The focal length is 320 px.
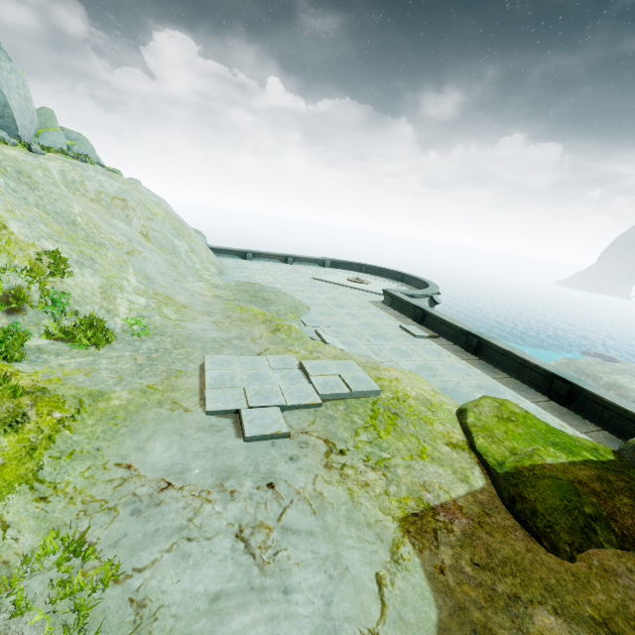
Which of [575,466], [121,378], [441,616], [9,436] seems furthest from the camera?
[121,378]

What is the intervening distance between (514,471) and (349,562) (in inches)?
133

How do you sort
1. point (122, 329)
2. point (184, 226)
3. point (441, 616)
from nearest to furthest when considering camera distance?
point (441, 616), point (122, 329), point (184, 226)

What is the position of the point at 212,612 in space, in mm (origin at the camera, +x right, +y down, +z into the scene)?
(-1054, 2972, 3197)

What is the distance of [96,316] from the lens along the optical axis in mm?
8766

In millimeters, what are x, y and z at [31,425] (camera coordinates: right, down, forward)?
(-4226, 1589, 4688)

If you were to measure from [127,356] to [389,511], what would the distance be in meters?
6.64

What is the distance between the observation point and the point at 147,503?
431 centimetres

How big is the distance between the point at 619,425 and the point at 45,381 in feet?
45.3

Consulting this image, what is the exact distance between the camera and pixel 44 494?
161 inches

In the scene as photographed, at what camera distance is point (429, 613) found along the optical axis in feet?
11.4

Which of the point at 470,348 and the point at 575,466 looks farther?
the point at 470,348

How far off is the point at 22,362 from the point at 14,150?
14434mm

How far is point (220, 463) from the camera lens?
5.08 meters

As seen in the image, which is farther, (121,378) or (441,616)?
(121,378)

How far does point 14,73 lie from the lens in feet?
59.7

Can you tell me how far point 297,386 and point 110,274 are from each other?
301 inches

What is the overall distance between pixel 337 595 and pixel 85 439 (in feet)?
14.2

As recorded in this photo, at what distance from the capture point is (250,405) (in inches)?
251

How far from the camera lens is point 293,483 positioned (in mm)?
4891

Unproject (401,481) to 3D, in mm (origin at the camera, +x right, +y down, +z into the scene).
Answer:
(1380, 2703, 5227)

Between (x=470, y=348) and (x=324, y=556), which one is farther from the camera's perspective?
(x=470, y=348)

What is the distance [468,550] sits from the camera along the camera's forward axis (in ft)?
13.9
